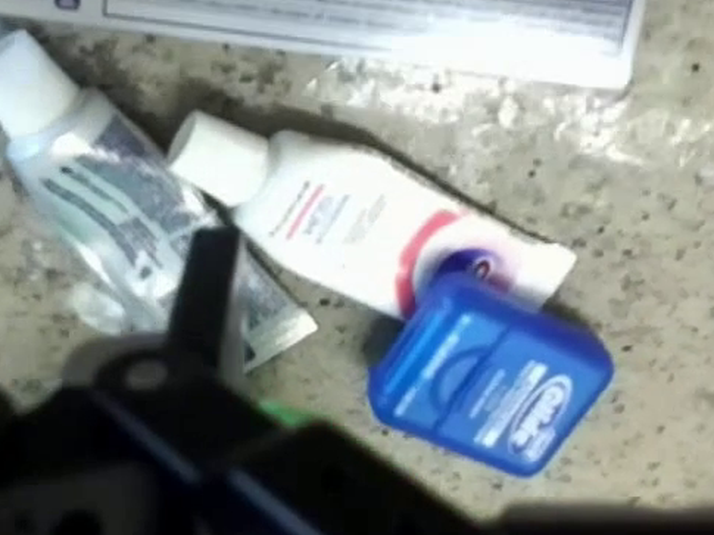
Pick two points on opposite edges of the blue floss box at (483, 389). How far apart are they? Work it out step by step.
True span ~ 3.9 cm
Opposite edges: (455, 451), (523, 307)
Apparent span = sqrt((523 - 455)**2 + (451 - 307)**2) = 159 px
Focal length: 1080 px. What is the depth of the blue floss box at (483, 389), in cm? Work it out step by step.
Distance from the camera = focal length * true span / apparent span = 1080 * 3.9 / 159 = 26.5 cm
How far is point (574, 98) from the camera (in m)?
0.253
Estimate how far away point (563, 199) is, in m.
0.261
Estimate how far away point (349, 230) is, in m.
0.254
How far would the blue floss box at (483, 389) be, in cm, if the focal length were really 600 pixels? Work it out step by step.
Distance from the camera = focal length * true span / apparent span = 600 * 3.9 / 159 = 14.7 cm
